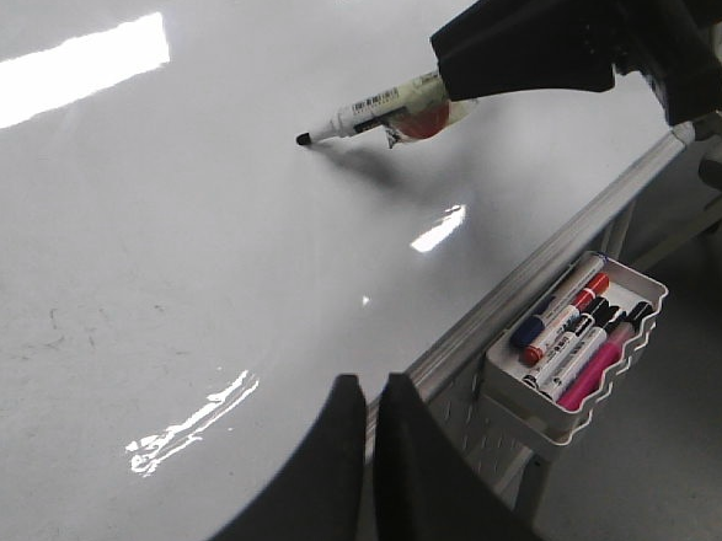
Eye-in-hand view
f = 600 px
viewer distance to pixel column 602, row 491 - 1251 millimeters
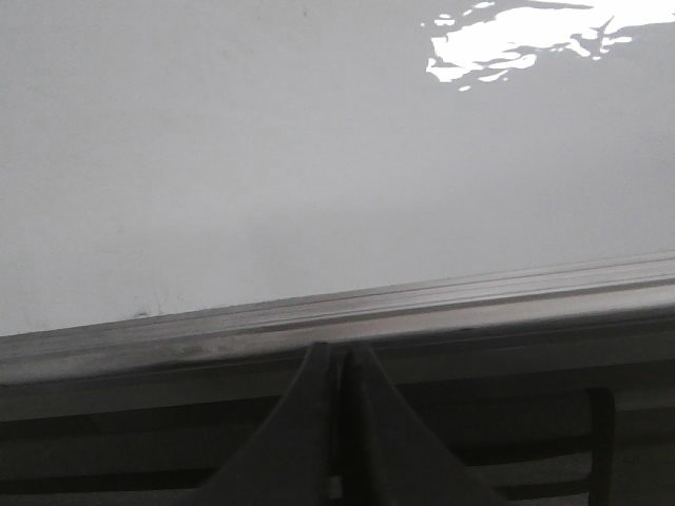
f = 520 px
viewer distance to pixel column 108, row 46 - 214 millimeters
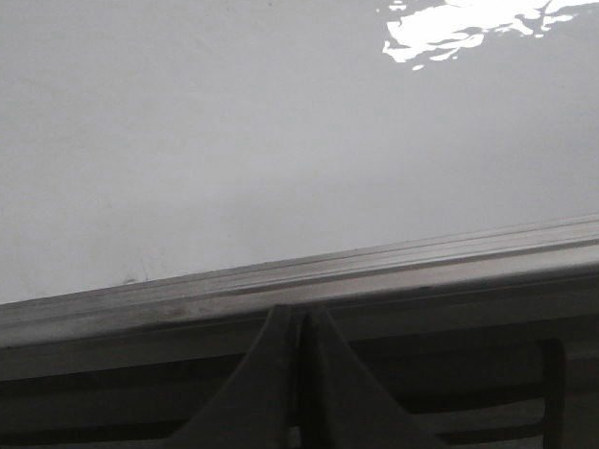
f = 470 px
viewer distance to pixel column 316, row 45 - 189 millimeters
